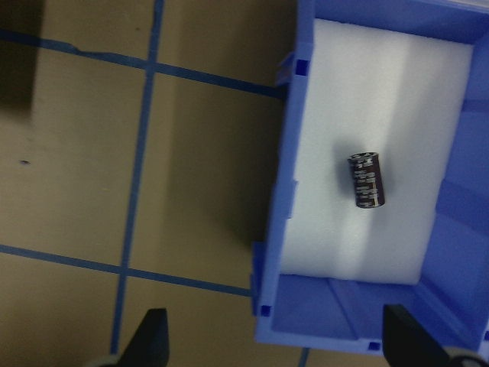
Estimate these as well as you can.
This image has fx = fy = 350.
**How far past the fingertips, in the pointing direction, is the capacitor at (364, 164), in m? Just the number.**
0.21

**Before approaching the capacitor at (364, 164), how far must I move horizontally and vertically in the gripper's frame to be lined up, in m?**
0.11 right; 0.06 up

